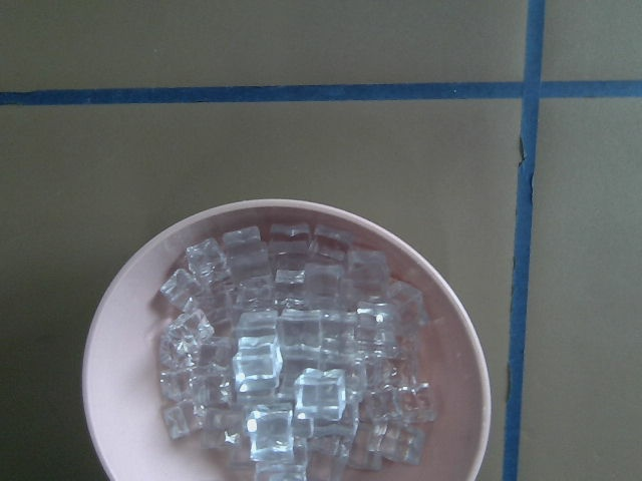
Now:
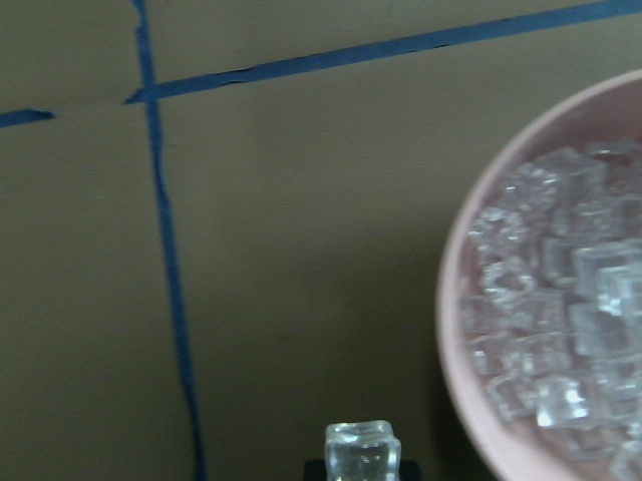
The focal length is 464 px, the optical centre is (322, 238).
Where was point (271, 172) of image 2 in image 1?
[42, 190]
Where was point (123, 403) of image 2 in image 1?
out of view
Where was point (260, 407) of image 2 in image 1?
[23, 389]
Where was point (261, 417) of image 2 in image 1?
[24, 398]
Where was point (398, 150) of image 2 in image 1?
[154, 189]
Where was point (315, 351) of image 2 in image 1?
[71, 350]
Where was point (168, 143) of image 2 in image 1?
out of view
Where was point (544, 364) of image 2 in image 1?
[211, 397]
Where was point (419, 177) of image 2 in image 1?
[169, 216]
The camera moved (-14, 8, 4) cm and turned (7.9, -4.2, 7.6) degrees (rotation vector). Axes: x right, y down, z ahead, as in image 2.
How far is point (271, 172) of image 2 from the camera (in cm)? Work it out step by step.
Match in image 1: (42, 190)
Lens distortion: small
With the camera's turn undone = (42, 190) rotated by (-7.9, 4.2, -7.6) degrees = (87, 288)
Disparity in x = 87 - 271 = -184 px
Pixels from centre = 87 - 322 = -235 px
Depth = (focal length * move right - pixels from centre * move ahead) / disparity = (464 * (-14) - (-235) * 4) / (-184) = (-6496 - (-940)) / (-184) = -5556 / (-184) = 30.2 cm
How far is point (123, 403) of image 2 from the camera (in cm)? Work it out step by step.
Match in image 1: out of view, so can't triangulate
Depth ~ 32.0 cm
